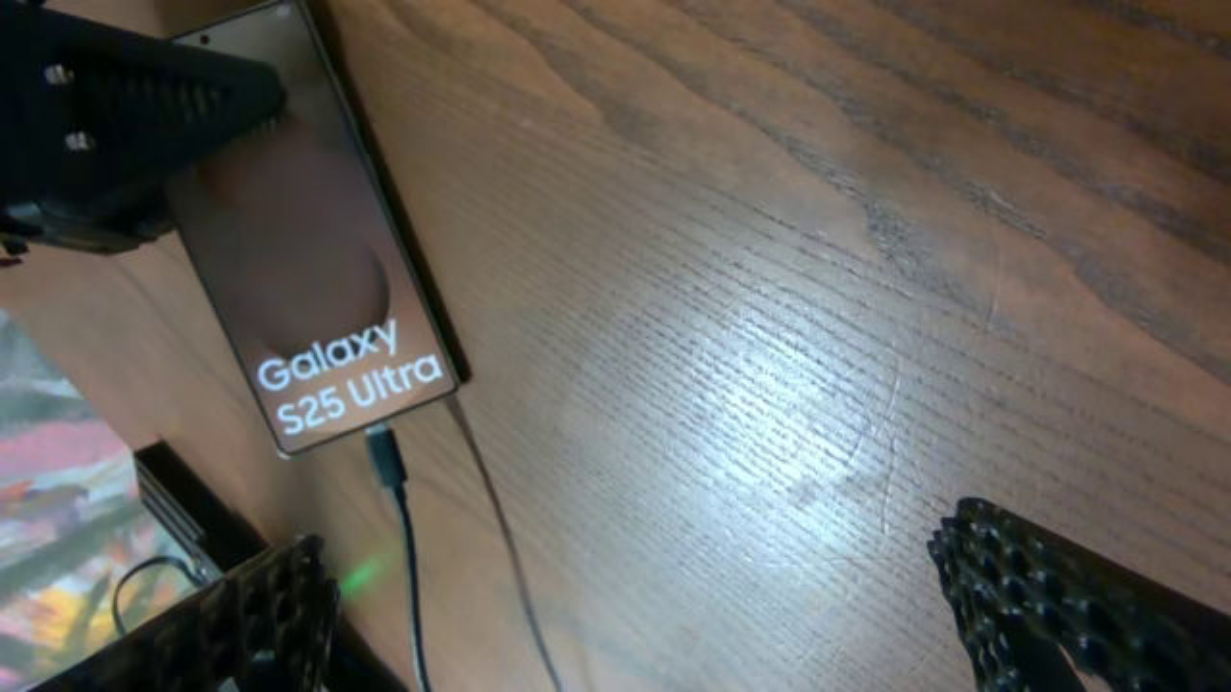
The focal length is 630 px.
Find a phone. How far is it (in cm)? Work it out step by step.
Pixel: (279, 204)
Edge pixels: (194, 263), (379, 189)
Size in the image = sqrt((379 - 194)**2 + (263 - 189)**2) = 199 px
Real size ~ 7.7 cm
Depth = focal length * real size / size in the image = 630 * 7.7 / 199 = 24.4 cm
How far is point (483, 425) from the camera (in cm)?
26.0
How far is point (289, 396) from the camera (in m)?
0.247
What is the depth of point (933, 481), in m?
0.162
